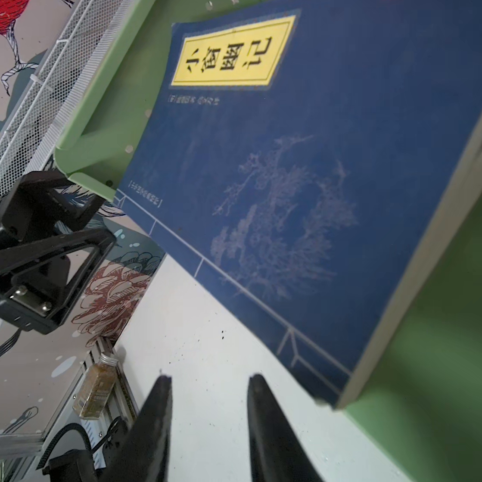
Hooking the book and towing it rightward across the picture would take it which way, away from the centre or toward the centre?
away from the centre
Is the pixel column number of the book higher than that of the image's centre column?
yes
